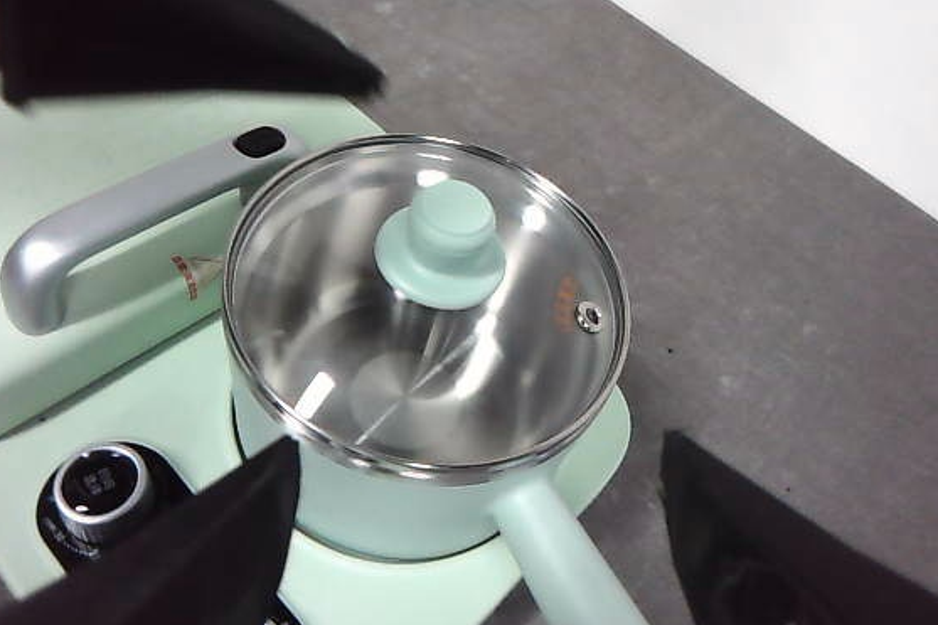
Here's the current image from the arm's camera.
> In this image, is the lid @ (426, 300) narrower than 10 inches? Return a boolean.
true
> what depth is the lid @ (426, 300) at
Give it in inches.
10.6
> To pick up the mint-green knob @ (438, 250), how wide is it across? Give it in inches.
1.7
